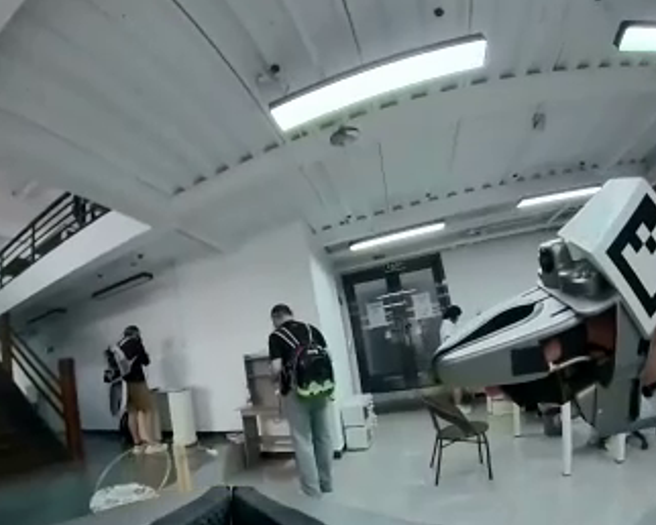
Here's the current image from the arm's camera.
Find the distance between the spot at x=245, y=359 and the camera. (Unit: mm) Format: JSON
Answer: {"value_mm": 3396}
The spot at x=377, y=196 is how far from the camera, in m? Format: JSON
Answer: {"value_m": 3.811}
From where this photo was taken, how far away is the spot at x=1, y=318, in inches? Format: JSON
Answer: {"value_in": 121.0}
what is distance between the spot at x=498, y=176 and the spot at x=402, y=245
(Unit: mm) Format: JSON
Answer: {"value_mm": 1908}
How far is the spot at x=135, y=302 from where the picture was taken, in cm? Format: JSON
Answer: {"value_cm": 386.8}
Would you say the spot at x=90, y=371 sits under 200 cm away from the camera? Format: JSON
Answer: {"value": false}
